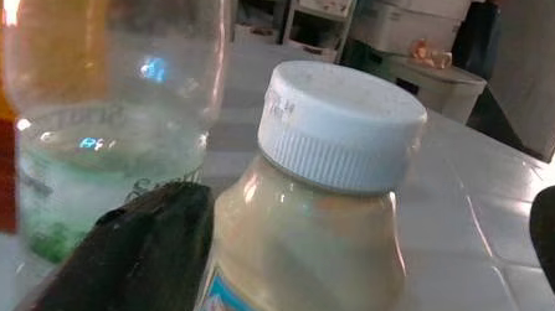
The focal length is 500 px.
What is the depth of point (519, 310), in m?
0.291
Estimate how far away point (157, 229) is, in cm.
7.4
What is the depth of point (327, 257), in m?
0.120
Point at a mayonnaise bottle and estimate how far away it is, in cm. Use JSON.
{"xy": [306, 269], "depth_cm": 12.0}
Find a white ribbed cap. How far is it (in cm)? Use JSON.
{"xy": [340, 128], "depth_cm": 10.9}
